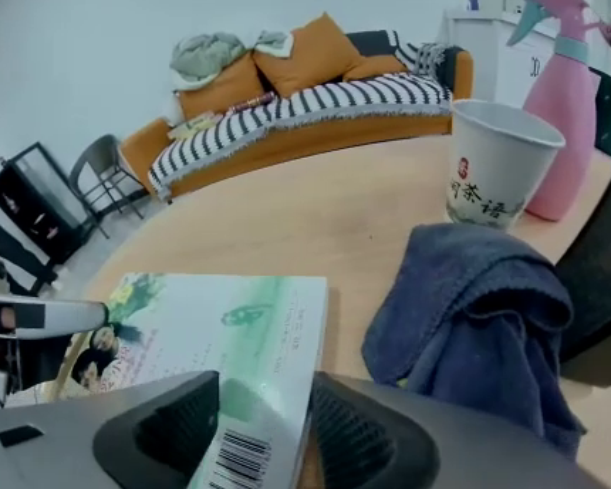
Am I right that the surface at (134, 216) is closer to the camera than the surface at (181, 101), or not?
no
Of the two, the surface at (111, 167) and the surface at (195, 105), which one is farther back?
the surface at (111, 167)
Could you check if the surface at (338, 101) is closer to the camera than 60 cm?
no
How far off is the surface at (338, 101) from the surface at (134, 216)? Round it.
~166 cm
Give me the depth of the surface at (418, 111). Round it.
~87 cm
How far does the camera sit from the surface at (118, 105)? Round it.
~109 cm
